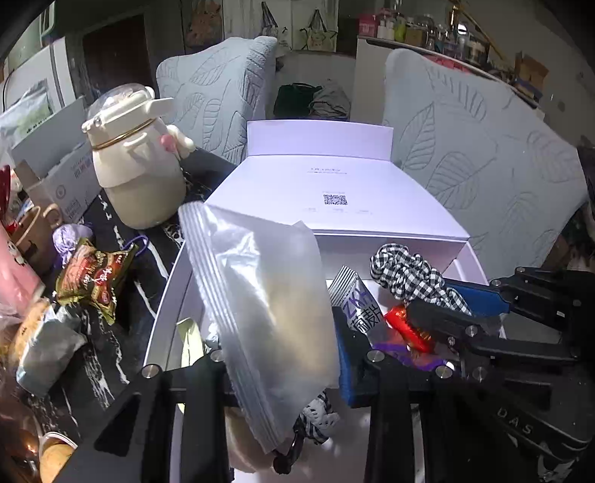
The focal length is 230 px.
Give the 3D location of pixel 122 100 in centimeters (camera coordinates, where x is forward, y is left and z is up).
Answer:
(14.5, 16.7, 14.0)

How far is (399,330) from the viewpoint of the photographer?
129 millimetres

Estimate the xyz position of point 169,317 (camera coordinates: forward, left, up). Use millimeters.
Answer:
(123, 79, -46)

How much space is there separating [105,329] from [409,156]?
0.489 metres

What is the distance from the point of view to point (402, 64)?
0.281 m

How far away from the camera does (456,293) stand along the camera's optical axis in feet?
0.388

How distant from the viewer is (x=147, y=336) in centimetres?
15.8

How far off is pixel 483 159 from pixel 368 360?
0.400m

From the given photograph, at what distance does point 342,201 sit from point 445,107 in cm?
30.6

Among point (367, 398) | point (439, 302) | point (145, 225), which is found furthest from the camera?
point (145, 225)

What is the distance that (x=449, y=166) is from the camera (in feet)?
1.050

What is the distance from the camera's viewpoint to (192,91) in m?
0.400

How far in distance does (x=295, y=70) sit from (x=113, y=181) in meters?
2.086

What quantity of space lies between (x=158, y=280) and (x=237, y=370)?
177 millimetres

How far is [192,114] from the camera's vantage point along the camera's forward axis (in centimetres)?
41.9

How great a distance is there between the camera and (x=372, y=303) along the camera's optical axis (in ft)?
0.442

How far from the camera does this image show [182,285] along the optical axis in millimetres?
142

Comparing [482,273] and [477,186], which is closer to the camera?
[482,273]

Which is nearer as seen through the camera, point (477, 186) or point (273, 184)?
point (273, 184)

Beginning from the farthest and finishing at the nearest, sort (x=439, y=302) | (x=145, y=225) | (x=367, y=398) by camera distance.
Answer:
1. (x=145, y=225)
2. (x=439, y=302)
3. (x=367, y=398)

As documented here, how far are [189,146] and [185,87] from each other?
1.152 feet

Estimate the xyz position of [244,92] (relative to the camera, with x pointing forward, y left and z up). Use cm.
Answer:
(27.2, 7.3, 21.1)

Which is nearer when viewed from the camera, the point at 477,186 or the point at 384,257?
the point at 384,257
